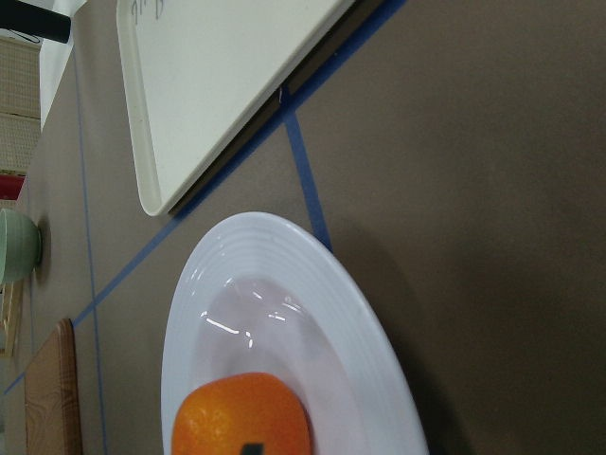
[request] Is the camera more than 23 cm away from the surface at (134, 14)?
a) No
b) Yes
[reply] b
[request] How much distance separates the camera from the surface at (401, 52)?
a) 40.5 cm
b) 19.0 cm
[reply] b
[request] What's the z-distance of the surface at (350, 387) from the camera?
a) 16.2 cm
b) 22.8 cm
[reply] a
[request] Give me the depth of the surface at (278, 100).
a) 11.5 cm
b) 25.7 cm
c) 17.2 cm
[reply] b
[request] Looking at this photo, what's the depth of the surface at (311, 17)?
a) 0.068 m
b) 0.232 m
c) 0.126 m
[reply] b
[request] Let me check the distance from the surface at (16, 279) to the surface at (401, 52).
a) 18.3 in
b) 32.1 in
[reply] b
